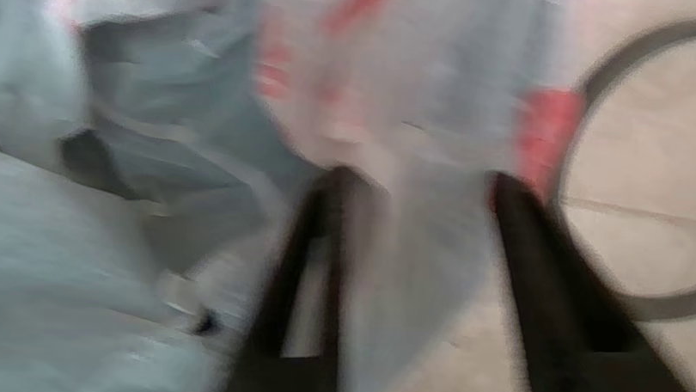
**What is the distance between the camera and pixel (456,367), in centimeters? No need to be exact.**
around 48 centimeters

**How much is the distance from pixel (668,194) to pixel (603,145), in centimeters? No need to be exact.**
around 8 centimeters

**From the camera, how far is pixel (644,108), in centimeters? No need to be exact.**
around 42 centimeters

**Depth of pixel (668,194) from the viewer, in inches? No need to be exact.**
around 18 inches

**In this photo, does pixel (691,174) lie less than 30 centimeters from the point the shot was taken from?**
no

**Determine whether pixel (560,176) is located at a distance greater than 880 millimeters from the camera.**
no

